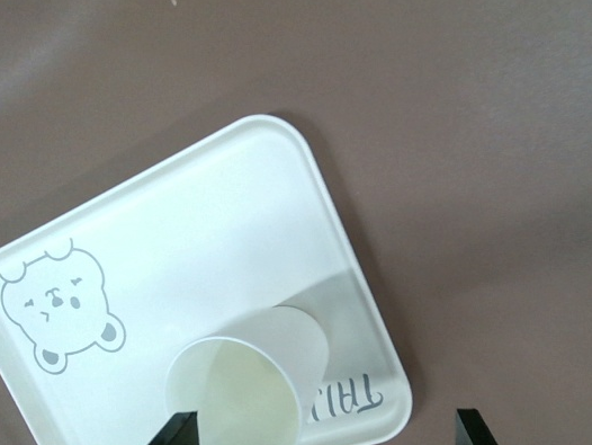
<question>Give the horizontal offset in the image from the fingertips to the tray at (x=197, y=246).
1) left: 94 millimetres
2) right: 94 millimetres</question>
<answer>1) left: 94 millimetres</answer>
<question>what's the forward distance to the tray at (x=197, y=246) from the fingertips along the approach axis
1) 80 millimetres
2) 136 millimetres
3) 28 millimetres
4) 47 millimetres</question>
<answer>2) 136 millimetres</answer>
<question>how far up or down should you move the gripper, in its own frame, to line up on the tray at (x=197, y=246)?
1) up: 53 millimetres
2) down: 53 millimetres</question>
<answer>1) up: 53 millimetres</answer>
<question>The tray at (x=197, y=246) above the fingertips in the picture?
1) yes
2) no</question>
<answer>1) yes</answer>
